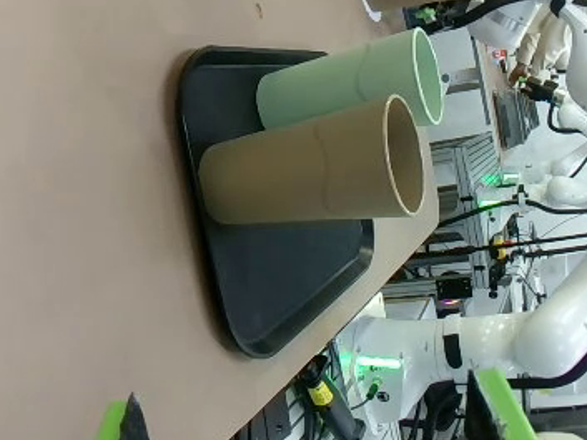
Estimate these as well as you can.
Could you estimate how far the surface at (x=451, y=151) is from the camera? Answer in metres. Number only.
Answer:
2.305
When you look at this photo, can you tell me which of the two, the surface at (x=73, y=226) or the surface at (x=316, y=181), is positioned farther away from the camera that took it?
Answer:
surface at (x=316, y=181)
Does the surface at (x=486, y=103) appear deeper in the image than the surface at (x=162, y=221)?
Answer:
yep
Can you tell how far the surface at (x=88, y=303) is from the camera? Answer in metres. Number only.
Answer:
0.351
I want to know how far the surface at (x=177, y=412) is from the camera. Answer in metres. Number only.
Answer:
0.410
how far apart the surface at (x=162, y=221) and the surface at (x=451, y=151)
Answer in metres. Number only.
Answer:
2.032
